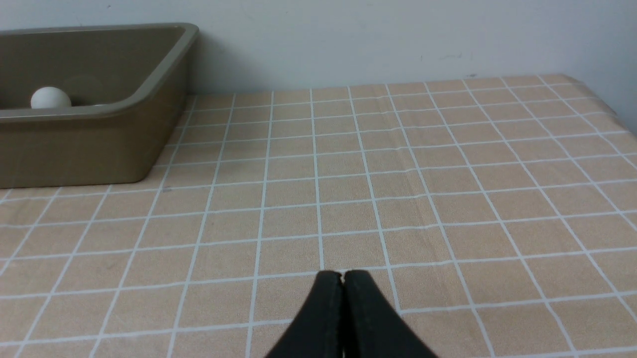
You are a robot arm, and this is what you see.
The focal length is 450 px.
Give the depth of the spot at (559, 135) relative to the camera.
The camera is 18.0 inches from the spot at (559, 135).
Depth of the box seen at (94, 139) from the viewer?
Close to 14.9 inches.
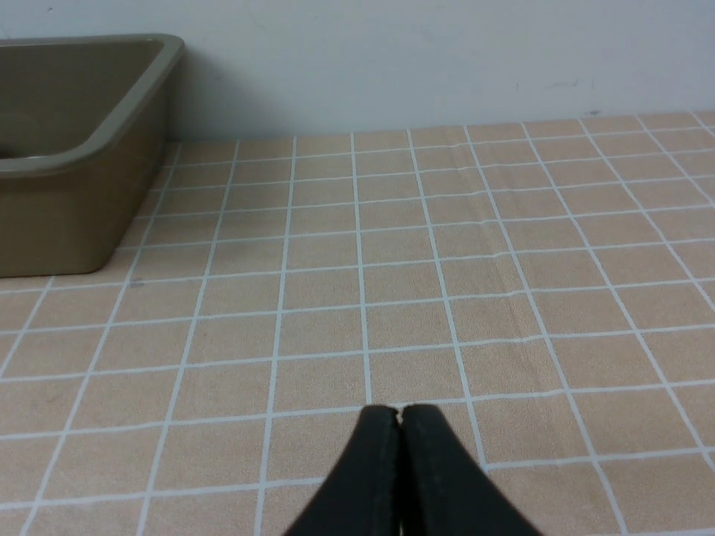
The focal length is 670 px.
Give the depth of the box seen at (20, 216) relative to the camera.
The camera is 15.3 inches from the box seen at (20, 216).
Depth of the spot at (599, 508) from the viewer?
Close to 10.6 inches.
